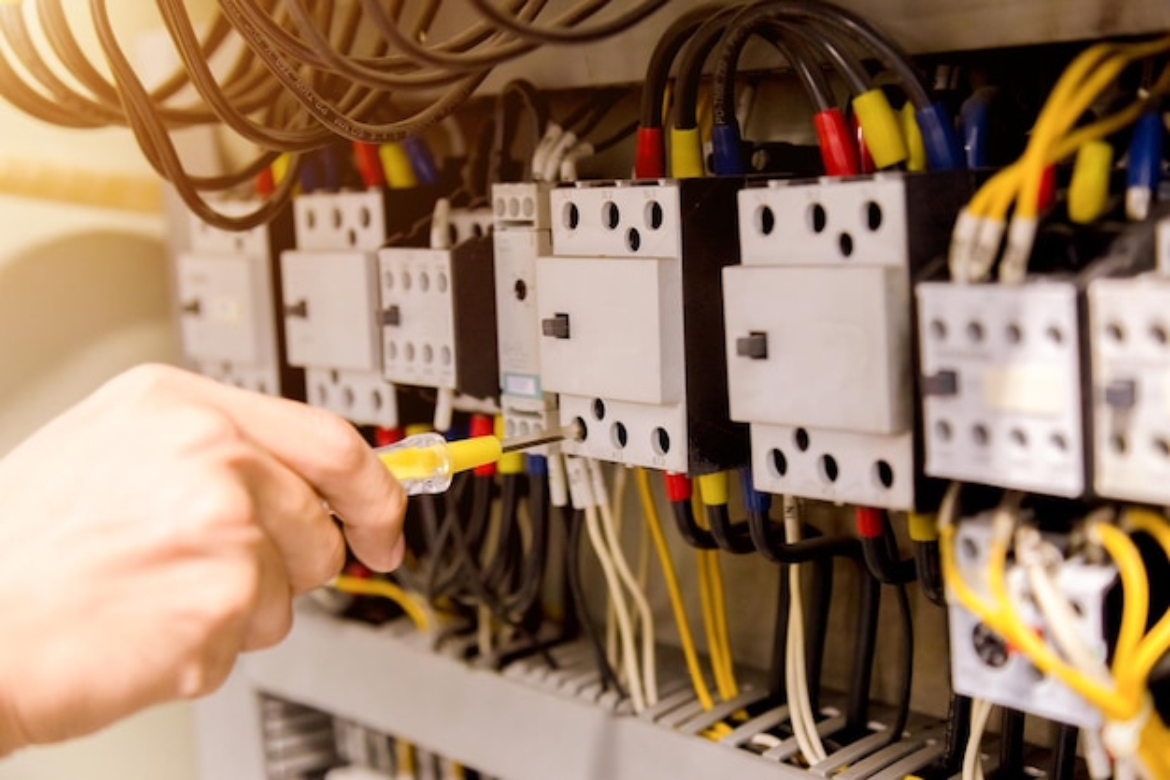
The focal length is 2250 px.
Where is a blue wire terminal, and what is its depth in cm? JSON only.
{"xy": [1144, 163], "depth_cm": 81.2}
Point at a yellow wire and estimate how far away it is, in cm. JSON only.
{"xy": [673, 590], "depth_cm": 105.9}
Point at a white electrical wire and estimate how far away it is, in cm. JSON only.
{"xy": [797, 653], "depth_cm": 99.4}
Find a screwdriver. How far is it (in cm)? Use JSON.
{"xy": [456, 455], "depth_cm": 88.2}
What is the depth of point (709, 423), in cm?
92.7
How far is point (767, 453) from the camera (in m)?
0.889
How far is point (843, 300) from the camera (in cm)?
84.5
